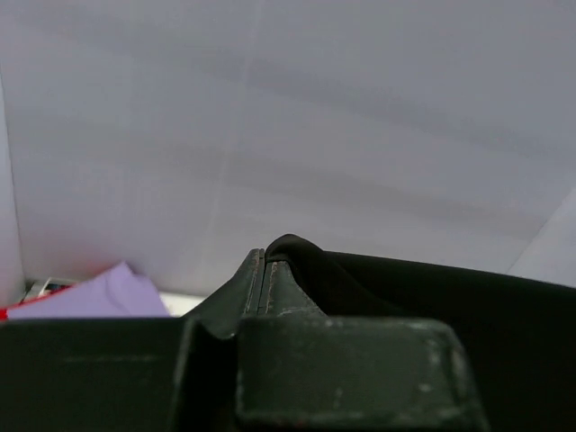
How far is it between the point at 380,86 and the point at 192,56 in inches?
13.45

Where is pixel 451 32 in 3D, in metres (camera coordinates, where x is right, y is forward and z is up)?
(0.302, 0.621, 0.331)

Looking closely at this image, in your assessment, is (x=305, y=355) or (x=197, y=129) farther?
(x=197, y=129)

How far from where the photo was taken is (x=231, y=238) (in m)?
0.79

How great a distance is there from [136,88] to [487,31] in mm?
630

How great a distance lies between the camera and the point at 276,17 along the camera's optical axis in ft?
1.88

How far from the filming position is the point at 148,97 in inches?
24.10

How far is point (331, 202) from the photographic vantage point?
2.545 feet

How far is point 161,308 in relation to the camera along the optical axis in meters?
0.72

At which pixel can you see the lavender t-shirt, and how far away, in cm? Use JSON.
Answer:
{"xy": [108, 292], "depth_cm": 71.1}

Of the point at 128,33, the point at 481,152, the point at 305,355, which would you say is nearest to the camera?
the point at 305,355

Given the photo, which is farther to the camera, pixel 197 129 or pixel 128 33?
pixel 197 129

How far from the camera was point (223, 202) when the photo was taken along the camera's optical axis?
0.74 metres

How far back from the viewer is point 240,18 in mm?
567

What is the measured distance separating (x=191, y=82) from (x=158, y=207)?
26.1 cm

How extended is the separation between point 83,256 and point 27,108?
1.045 ft

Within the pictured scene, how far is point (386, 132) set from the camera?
2.322 ft

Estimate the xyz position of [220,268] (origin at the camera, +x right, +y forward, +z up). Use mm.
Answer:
(-141, 830, -115)
